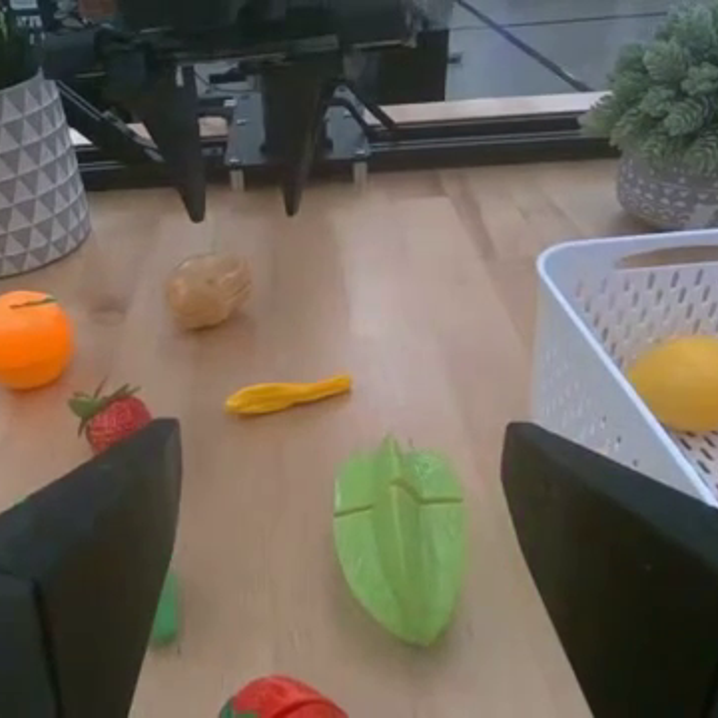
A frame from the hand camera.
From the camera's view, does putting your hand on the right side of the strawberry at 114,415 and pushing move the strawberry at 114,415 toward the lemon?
No

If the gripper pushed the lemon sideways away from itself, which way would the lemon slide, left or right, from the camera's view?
Right

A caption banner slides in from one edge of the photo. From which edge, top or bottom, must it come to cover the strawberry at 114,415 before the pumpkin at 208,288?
Bottom

